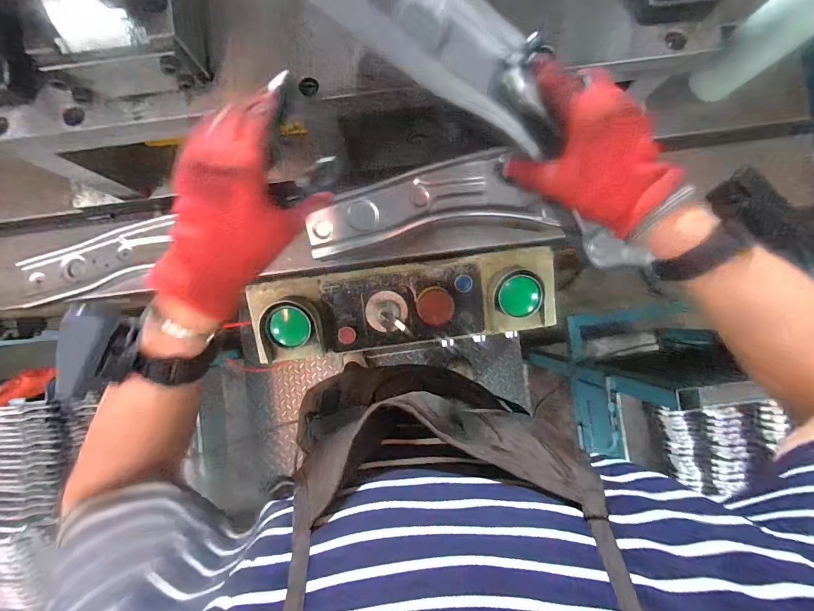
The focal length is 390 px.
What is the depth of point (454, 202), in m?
0.502
